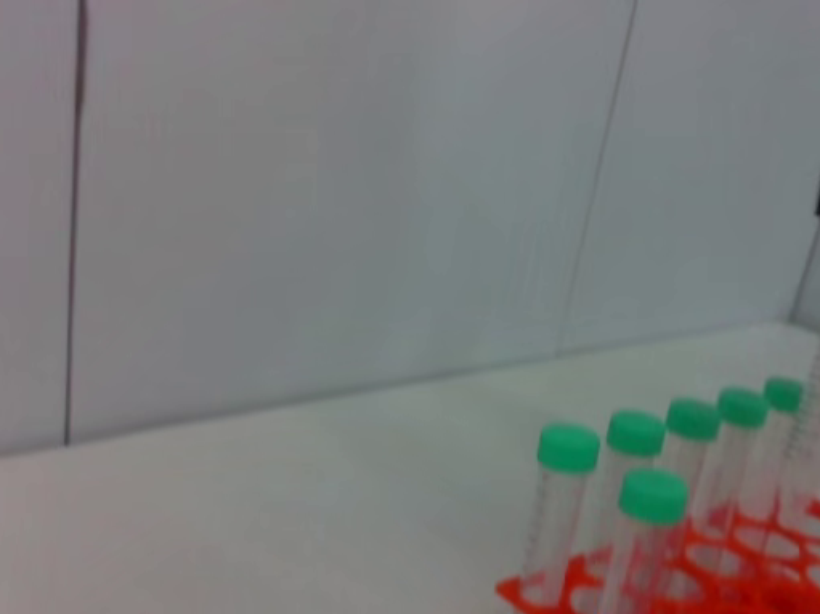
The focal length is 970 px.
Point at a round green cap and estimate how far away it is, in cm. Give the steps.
Location: (653, 496)
Opposite edges: (621, 490), (685, 502)
Size in the image = √((685 - 621)² + (502 - 490)²) = 65 px
True size ≈ 2.0 cm
Distance from the camera = focal length · true size / size in the image = 970 · 2.0 / 65 = 29.8 cm
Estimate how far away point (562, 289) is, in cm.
76.5
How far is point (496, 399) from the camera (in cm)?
68.4
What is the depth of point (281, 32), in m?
0.518
